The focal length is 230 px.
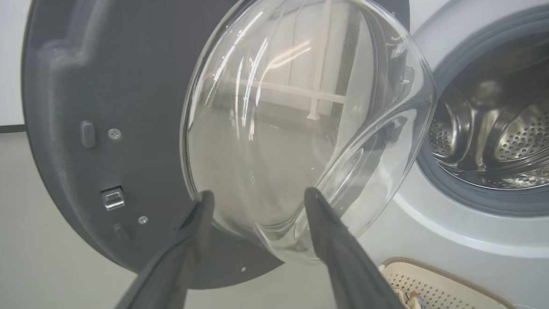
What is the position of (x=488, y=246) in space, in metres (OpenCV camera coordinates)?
(0.412, 0.177, 0.445)

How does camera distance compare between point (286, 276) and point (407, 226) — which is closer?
point (407, 226)

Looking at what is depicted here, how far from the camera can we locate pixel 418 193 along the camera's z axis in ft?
1.577

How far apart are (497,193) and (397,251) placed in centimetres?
23.4

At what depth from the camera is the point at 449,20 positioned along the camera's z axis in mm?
342

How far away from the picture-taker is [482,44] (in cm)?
33.3

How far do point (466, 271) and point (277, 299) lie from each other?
16.17 inches

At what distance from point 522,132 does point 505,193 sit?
302 mm

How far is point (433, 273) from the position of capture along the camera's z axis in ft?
1.665

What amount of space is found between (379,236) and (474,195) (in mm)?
211

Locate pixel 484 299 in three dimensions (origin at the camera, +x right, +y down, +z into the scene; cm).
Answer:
(42.5, 29.5, 46.1)

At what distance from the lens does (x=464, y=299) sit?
0.483 metres

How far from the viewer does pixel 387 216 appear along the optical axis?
521 millimetres

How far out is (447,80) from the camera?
1.215 feet

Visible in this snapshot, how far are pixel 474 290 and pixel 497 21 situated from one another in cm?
50.2

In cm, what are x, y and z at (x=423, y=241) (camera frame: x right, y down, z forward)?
(32.0, 18.6, 50.2)

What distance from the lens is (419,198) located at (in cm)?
48.5

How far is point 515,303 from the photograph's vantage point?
452 mm

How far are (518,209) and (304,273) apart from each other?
460 millimetres
